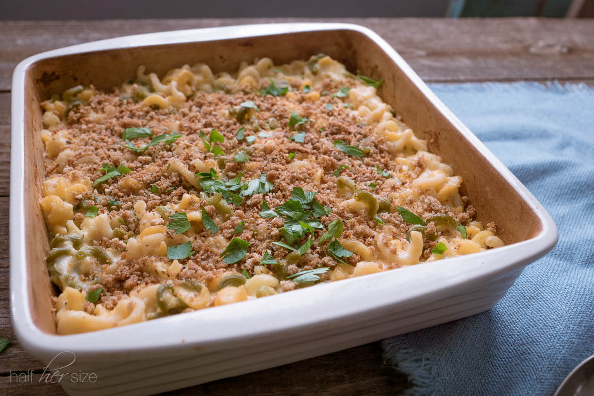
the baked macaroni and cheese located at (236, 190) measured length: 23.6 centimeters
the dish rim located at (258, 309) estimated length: 23.6 centimeters
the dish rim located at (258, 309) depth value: 31.7 centimeters
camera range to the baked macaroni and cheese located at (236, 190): 42.0 centimeters
